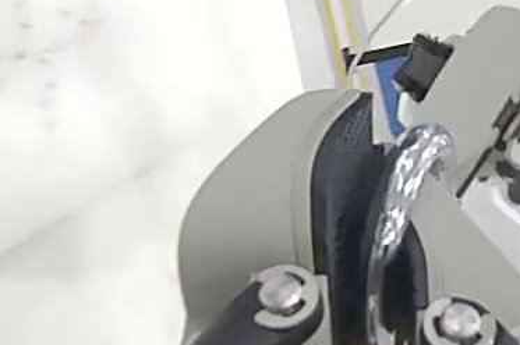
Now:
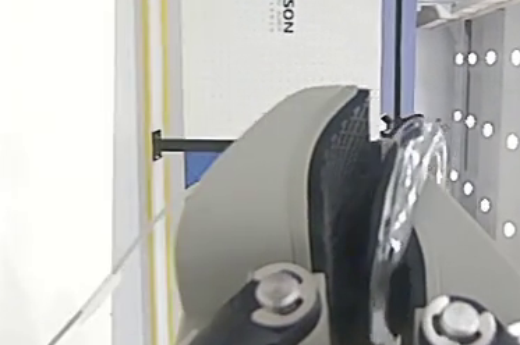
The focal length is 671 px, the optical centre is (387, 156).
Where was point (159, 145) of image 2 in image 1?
[351, 60]
